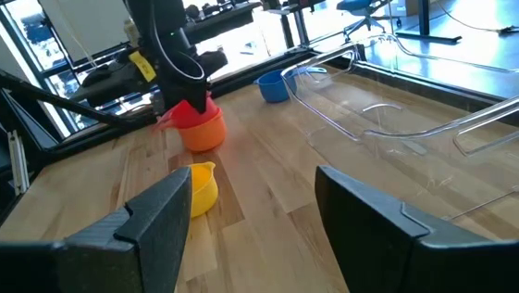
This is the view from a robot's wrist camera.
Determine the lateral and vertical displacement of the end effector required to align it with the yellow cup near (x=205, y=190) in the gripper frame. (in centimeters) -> The sideways and vertical offset from the gripper's axis to the yellow cup near (x=205, y=190) is 3.9 centimeters left and 14.5 centimeters down.
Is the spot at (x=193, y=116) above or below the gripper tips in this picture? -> The spot at (x=193, y=116) appears above the gripper tips in the picture.
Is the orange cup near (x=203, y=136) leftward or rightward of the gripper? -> From what I can see, left.
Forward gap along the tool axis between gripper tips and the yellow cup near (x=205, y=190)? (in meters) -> About 0.221 meters along the axis.
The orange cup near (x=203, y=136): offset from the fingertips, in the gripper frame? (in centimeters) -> It's 5.4 centimeters left, 13.6 centimeters down and 37.1 centimeters forward in the gripper's frame.
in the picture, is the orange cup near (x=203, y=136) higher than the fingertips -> Yes.
